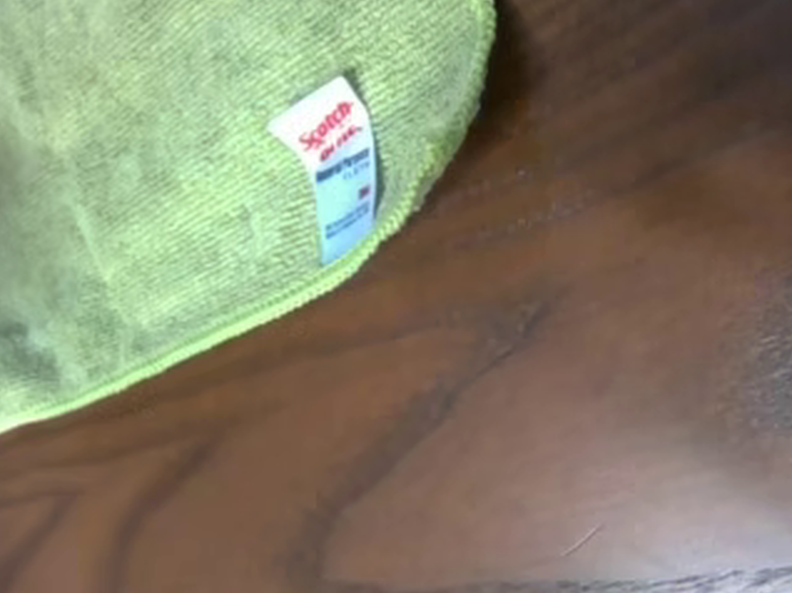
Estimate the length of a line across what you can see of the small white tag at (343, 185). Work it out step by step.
Physical span: about 3.5 cm
Edges: (309, 97), (364, 238)
Span in the image = sqrt((364 - 309)^2 + (238 - 97)^2) = 151 px
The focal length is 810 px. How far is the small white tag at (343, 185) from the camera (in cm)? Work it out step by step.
Distance from the camera = focal length * physical span / span in the image = 810 * 3.5 / 151 = 18.8 cm
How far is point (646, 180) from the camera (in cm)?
15.3
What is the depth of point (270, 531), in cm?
22.7
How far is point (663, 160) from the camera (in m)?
0.151
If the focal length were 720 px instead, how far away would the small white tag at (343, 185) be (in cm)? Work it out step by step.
Distance from the camera = focal length * physical span / span in the image = 720 * 3.5 / 151 = 16.7 cm
